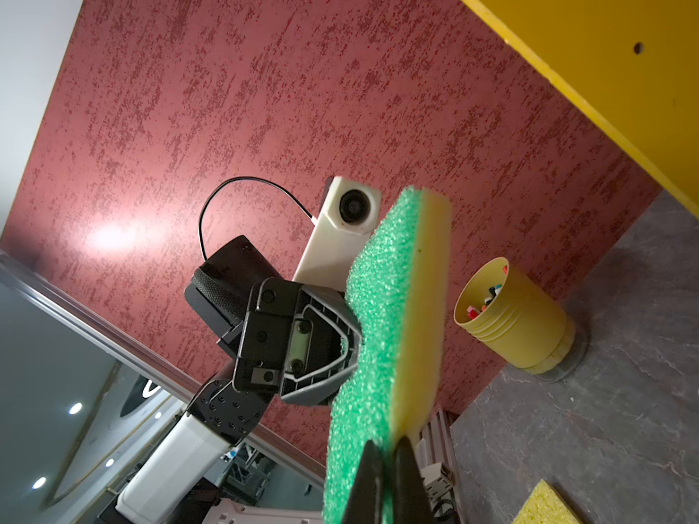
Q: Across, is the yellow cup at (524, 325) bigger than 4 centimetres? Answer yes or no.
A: yes
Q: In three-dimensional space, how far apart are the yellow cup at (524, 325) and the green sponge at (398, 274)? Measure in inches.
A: approx. 14.7 inches
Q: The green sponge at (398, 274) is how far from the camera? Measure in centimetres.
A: approx. 10.7 centimetres
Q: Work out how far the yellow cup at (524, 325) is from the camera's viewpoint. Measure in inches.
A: approx. 16.7 inches
